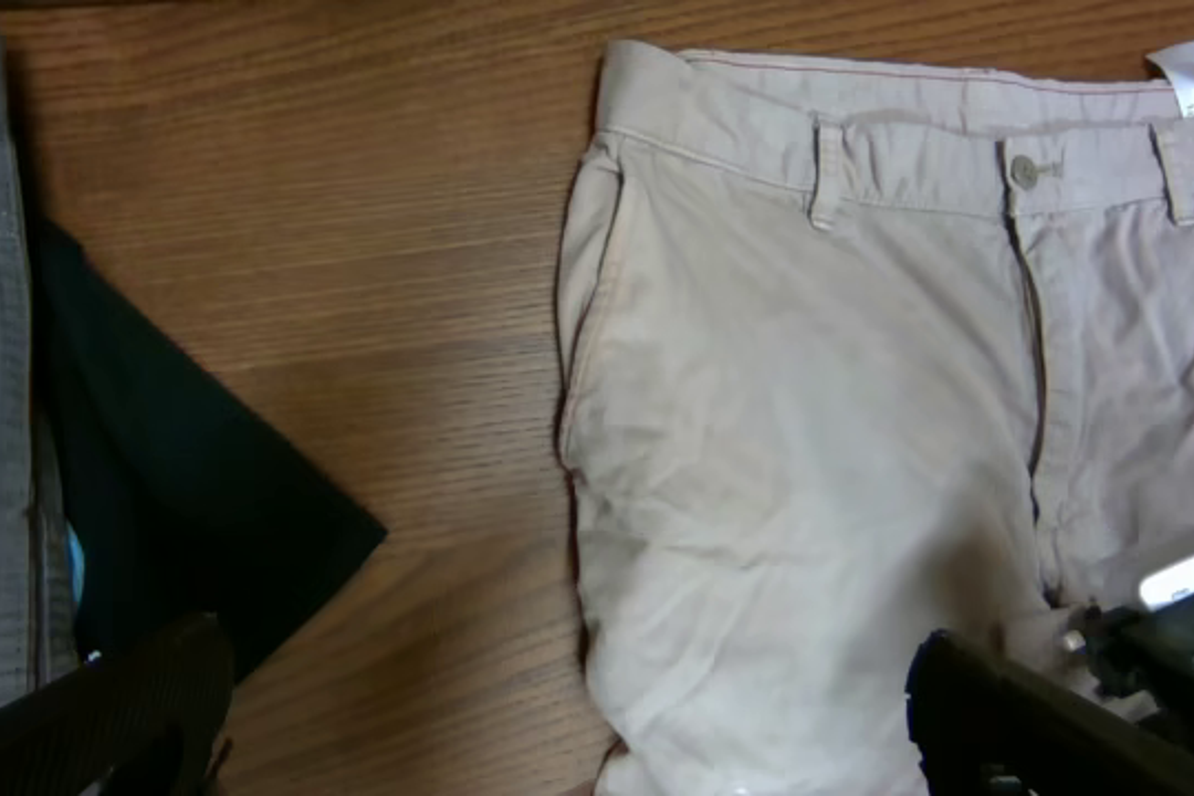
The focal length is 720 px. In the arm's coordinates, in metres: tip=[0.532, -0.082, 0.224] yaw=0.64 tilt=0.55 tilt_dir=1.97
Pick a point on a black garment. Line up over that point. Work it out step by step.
Black garment: pixel (215, 527)
Going straight down, the gripper lands at: (498, 512)
Error right in the picture ≈ -0.120 m
Error up in the picture ≈ -0.005 m
Picture right, in the arm's axes = (cos(yaw), sin(yaw)) = (cos(0.64), sin(0.64)) = (0.802, 0.597)
Picture up, in the arm's axes = (-sin(yaw), cos(yaw)) = (-0.597, 0.802)
Move = error right × picture right + error up × picture up = -0.120 × (0.802, 0.597) + (-0.005) × (-0.597, 0.802) = (-0.093, -0.076) m
Target = tip + move = (0.532, -0.082) + (-0.093, -0.076) = (0.439, -0.158) m
Distance to move = √((-0.093)² + (-0.076)²) = 0.120 m
Lined up before moving (within 0.02 m)? 0.120 ≥ 0.02, so no
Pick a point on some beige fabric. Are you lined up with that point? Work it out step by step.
Beige fabric: pixel (905, 350)
Going straight down, the gripper lands at: (498, 512)
Error right in the picture ≈ 0.199 m
Error up in the picture ≈ 0.079 m
Picture right, in the arm's axes = (cos(yaw), sin(yaw)) = (cos(0.64), sin(0.64)) = (0.802, 0.597)
Picture up, in the arm's axes = (-sin(yaw), cos(yaw)) = (-0.597, 0.802)
Move = error right × picture right + error up × picture up = 0.199 × (0.802, 0.597) + 0.079 × (-0.597, 0.802) = (0.112, 0.182) m
Target = tip + move = (0.532, -0.082) + (0.112, 0.182) = (0.644, 0.100) m
Distance to move = √(0.112² + 0.182²) = 0.214 m
Lined up (within 0.02 m)? 0.214 ≥ 0.02, so no
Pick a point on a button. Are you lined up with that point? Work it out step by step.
Button: pixel (1022, 166)
Going straight down, the gripper lands at: (498, 512)
Error right in the picture ≈ 0.265 m
Error up in the picture ≈ 0.177 m
Picture right, in the arm's axes = (cos(yaw), sin(yaw)) = (cos(0.64), sin(0.64)) = (0.802, 0.597)
Picture up, in the arm's axes = (-sin(yaw), cos(yaw)) = (-0.597, 0.802)
Move = error right × picture right + error up × picture up = 0.265 × (0.802, 0.597) + 0.177 × (-0.597, 0.802) = (0.107, 0.300) m
Target = tip + move = (0.532, -0.082) + (0.107, 0.300) = (0.639, 0.218) m
Distance to move = √(0.107² + 0.300²) = 0.319 m
Lined up (within 0.02 m)? 0.319 ≥ 0.02, so no
